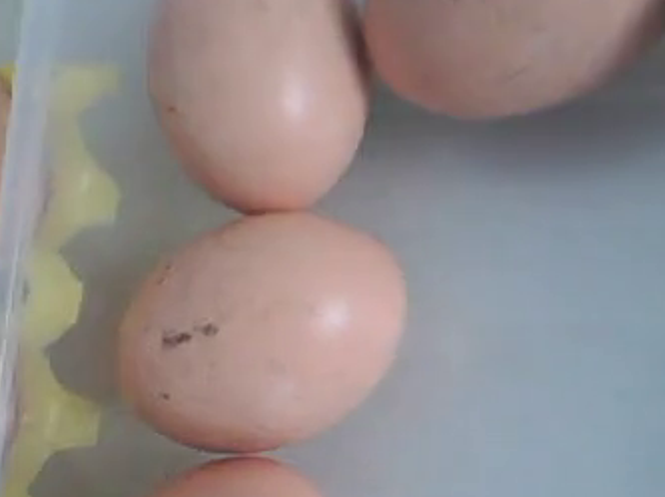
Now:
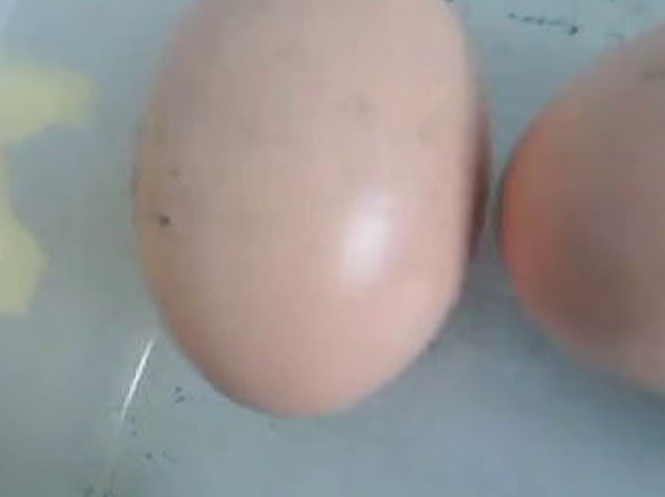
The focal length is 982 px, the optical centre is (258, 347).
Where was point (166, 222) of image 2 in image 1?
[173, 109]
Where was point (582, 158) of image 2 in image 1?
out of view
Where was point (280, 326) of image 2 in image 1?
[249, 145]
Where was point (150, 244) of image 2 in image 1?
[168, 130]
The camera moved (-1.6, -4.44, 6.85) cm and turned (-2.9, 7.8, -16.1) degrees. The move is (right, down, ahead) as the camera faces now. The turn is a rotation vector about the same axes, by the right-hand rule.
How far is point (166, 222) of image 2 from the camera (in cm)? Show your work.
Match in image 1: (173, 109)
Lens distortion: small
Without the rotation = (173, 109) rotated by (2.9, -7.8, 16.1) degrees = (115, 18)
Parallax in y = 18 - 222 = -204 px
Pixels from centre = 18 - 347 = -329 px
Depth = (focal length * move down - pixels from centre * move ahead) / parallax = (982 * (-4.44) - (-329) * 6.85) / (-204) = (-4360.08 - (-2253.65)) / (-204) = -2106.43 / (-204) = 10.3 cm
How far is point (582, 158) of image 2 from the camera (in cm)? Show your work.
Match in image 1: out of view, so can't triangulate
Depth by eye ≈ 9.7 cm
